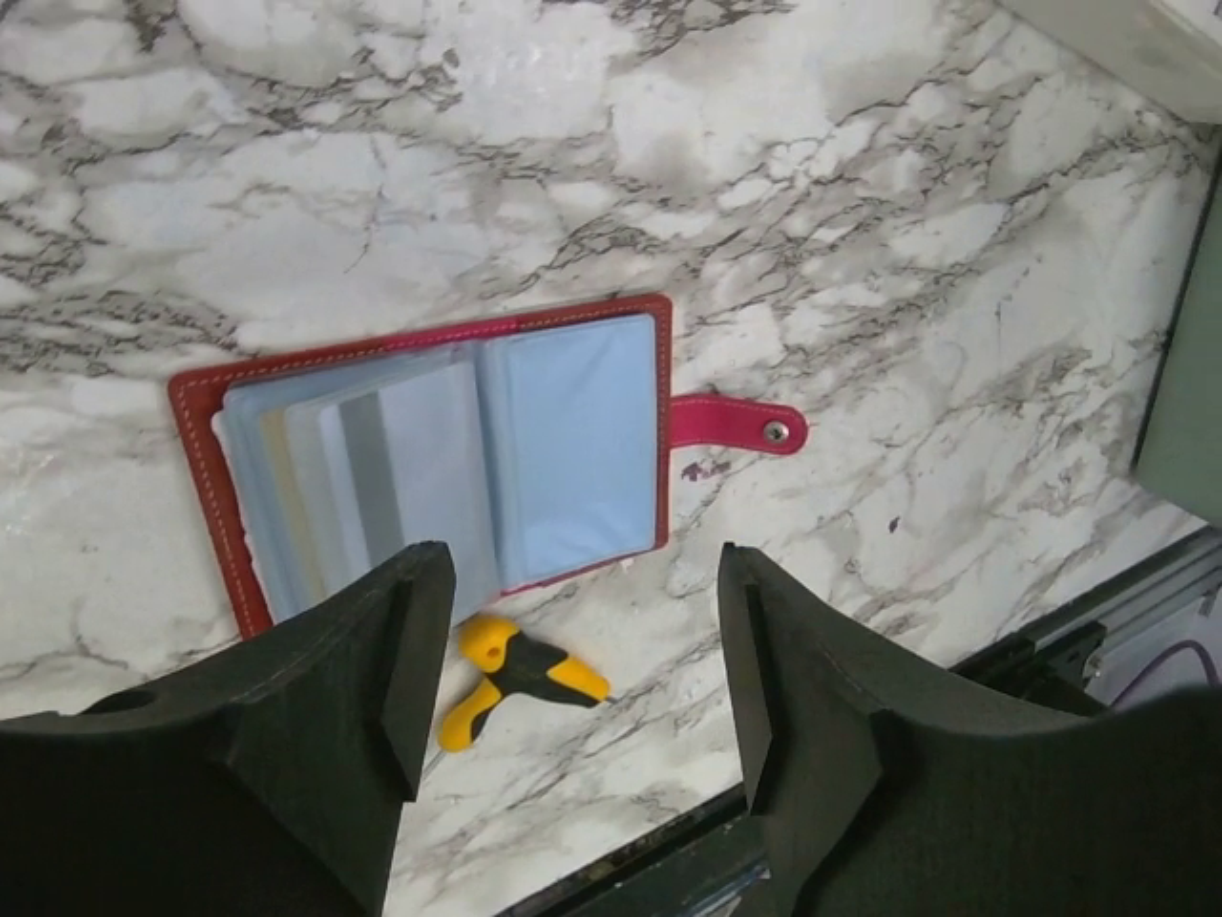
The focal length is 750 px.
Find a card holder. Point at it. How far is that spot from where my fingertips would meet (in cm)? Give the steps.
Where the fingertips would meet: pixel (583, 563), depth ~ 14.9 cm
Card holder: pixel (510, 438), depth ~ 24.7 cm
Ahead = object depth - fingertip depth = 24.7 - 14.9 = 9.8 cm
Right of the fingertips ~ -2.8 cm
Down from the fingertips ~ -2.9 cm
Total distance = sqrt(ahead**2 + right**2 + down**2) = sqrt(9.8**2 + (-2.8)**2 + (-2.9)**2) = 10.6 cm
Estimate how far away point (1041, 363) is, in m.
0.418
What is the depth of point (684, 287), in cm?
27.3
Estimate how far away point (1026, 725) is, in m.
0.063
